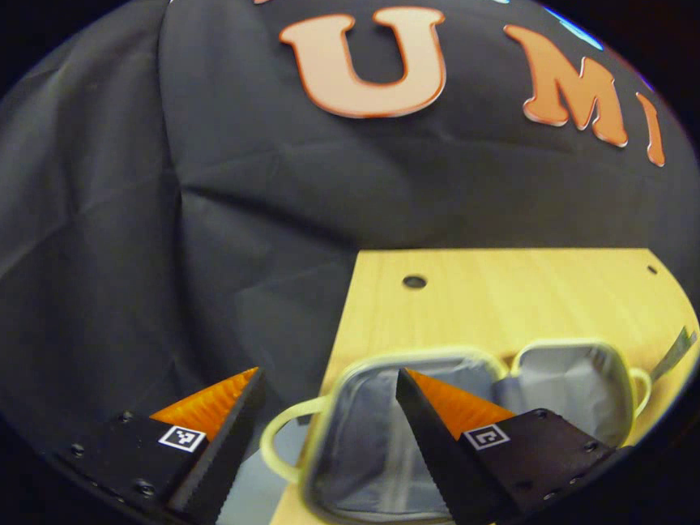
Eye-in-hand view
farther target (point (507, 102), point (303, 218)) - Point (303, 218)
estimated 3D distance, point (507, 102) to point (303, 218) - 569 mm
camera-nearest of point (185, 440) and point (254, 352) - Point (185, 440)
point (288, 328) distance from viewpoint - 734 mm
point (288, 257) z-depth - 690 mm
